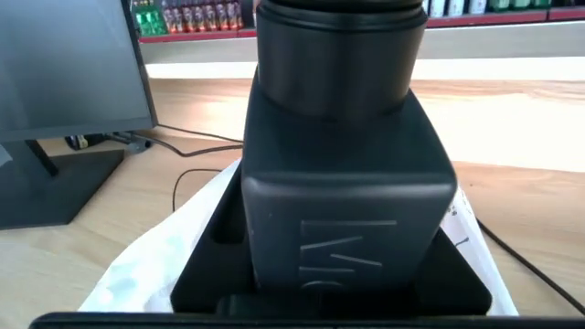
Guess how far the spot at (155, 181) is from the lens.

45.8 cm

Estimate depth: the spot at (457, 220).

20.2 cm

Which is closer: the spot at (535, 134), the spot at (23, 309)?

the spot at (23, 309)

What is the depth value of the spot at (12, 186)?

49.0 cm

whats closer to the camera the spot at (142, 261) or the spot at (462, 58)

the spot at (142, 261)

